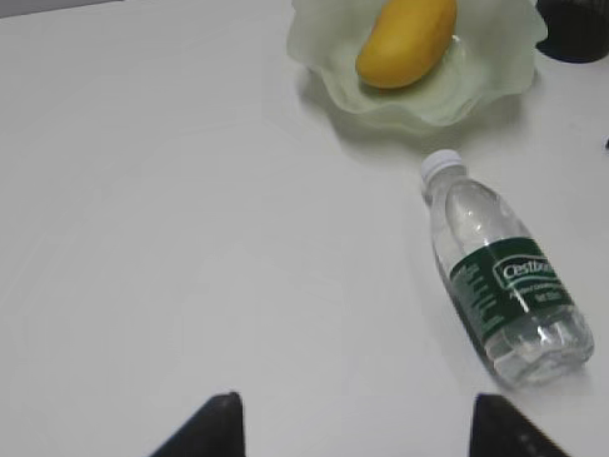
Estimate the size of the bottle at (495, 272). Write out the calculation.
Actual size ~ 17.2 cm
Edge pixels: (426, 159), (558, 375)
Apparent size = sqrt((558 - 426)**2 + (375 - 159)**2) = 253 px
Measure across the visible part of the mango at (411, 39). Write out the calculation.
Actual size ~ 6.3 cm
Edge pixels: (375, 21), (442, 55)
Apparent size = sqrt((442 - 375)**2 + (55 - 21)**2) = 75 px
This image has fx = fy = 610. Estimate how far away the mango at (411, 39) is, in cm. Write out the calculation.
Depth = focal length * actual size / apparent size = 610 * 6.3 / 75 = 51.2 cm
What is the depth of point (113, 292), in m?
0.42
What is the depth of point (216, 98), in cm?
52.9
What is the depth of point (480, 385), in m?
0.38
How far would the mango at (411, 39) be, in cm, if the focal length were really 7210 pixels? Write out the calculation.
Depth = focal length * actual size / apparent size = 7210 * 6.3 / 75 = 605.6 cm
